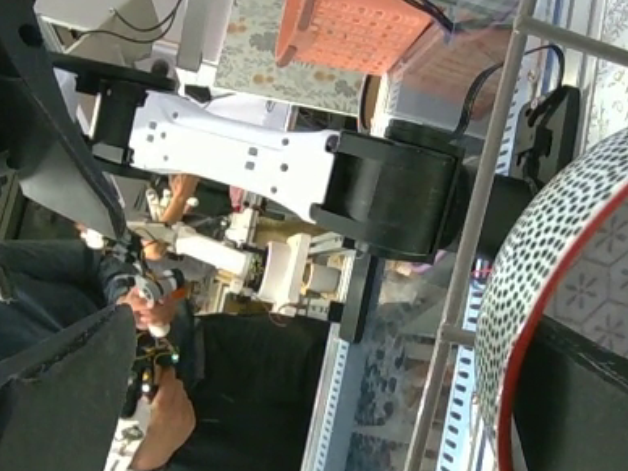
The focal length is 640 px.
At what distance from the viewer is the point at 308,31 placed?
2.728ft

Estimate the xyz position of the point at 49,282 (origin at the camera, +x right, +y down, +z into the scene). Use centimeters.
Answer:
(-53.4, 9.4, 128.1)

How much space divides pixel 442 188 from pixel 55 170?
0.25m

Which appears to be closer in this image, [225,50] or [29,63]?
[29,63]

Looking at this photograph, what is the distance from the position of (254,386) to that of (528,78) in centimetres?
96.3

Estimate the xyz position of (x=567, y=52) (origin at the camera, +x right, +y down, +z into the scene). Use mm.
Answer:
(189, -136, 464)

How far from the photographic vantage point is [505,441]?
119mm

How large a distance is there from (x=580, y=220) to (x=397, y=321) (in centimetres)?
59.6

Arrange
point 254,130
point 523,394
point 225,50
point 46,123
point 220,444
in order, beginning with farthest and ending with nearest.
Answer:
point 225,50 → point 220,444 → point 254,130 → point 46,123 → point 523,394

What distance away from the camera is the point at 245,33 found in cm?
216.5

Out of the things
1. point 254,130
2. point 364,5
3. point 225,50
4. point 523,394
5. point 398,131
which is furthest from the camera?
point 225,50

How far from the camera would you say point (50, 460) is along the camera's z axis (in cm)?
8.9

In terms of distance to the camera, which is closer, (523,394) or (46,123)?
(523,394)

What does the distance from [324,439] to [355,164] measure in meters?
0.55

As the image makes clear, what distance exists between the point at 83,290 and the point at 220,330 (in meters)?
0.30

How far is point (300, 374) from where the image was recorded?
1326 mm

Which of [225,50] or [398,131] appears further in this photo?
[225,50]

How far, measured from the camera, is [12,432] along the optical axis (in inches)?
3.06

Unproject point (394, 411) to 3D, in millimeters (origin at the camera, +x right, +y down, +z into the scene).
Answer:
(80, 177, 640)

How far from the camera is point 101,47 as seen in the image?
29.12 inches

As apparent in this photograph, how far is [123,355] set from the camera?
0.393 ft

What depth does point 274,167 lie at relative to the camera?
445mm

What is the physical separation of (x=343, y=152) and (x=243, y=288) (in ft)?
2.77
